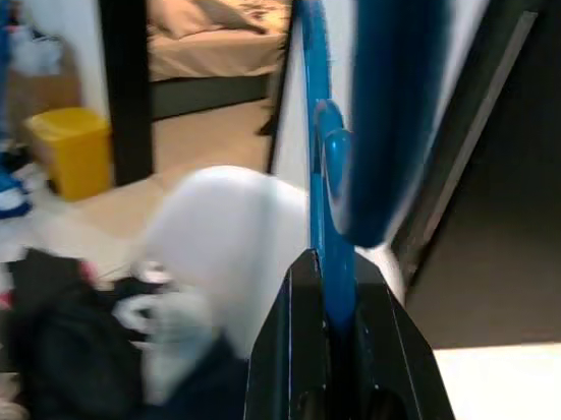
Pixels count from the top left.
### If you measured straight from the spot at <528, 200> to the spot at <293, 335> with a ruler, what would you get? Use cm. Reply in plain English.
Straight line: 92.1cm.

### Please report how much more distance separates the camera from the spot at <528, 200> than from the spot at <178, 196>. Use cm. Reply in plain English.
About 41.4cm.

### How far into the scene is the spot at <357, 366>, counting from the camera? Use cm. Reply in plain English.
6.8cm, roughly.

### Distance from camera to the spot at <183, 280> minus distance to the spot at <394, 303>: what is it? Use cm. Reply in plain English.
The spot at <183, 280> is farther by 34.2cm.

### Estimate the camera's range to the spot at <382, 332>. Use cm. Reply in plain English.
Approximately 7.0cm.

### the depth at the spot at <293, 335>? Use cm. Reply in plain English.
I'd estimate 6.9cm.

### The spot at <394, 303> and the spot at <178, 196>: distance? Use cm. Reply in plain English.
My estimate is 36.8cm.

